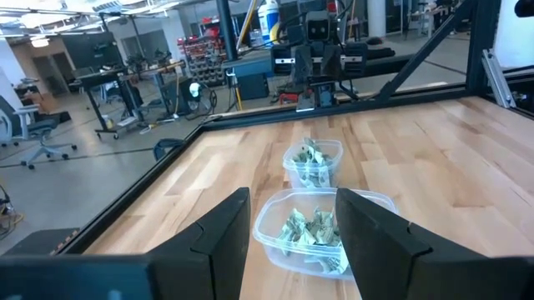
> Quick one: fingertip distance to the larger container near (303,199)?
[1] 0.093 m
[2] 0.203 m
[2]
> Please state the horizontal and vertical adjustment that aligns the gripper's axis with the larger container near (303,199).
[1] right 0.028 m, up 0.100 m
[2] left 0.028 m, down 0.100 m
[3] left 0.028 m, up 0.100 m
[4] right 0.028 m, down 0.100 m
[4]
